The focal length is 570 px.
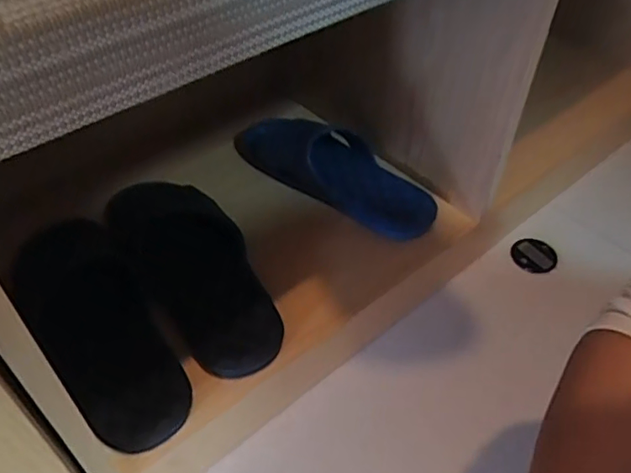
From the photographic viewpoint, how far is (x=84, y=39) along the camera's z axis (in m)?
0.232

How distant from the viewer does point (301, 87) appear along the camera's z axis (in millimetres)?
727

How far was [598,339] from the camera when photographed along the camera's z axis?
0.300 metres

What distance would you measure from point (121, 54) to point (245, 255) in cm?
35.2

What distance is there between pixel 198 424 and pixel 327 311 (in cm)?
17.3

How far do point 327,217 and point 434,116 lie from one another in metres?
0.209

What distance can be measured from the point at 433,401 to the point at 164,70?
1.577ft

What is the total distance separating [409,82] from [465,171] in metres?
0.128

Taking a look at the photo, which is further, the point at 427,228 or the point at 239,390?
the point at 427,228

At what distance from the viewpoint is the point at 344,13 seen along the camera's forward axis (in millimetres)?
320

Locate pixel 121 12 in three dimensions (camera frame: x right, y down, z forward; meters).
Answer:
(-0.079, -0.091, 0.234)

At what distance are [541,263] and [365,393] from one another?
12.26 inches

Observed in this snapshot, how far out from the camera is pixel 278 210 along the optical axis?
663mm

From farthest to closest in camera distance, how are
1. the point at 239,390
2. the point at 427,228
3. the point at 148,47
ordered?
1. the point at 427,228
2. the point at 239,390
3. the point at 148,47

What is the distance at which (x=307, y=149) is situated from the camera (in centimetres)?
68.4

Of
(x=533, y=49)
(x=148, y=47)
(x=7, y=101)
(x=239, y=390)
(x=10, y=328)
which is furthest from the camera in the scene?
(x=533, y=49)

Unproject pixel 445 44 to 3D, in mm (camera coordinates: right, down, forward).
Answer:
(143, -209, 623)

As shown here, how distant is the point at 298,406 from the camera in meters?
0.597

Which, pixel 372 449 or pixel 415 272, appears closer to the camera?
pixel 372 449

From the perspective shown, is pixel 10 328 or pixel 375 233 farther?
pixel 375 233

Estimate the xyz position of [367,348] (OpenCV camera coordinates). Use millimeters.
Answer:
(60, 129, 651)

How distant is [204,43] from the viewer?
0.885 ft

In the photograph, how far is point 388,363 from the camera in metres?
0.645
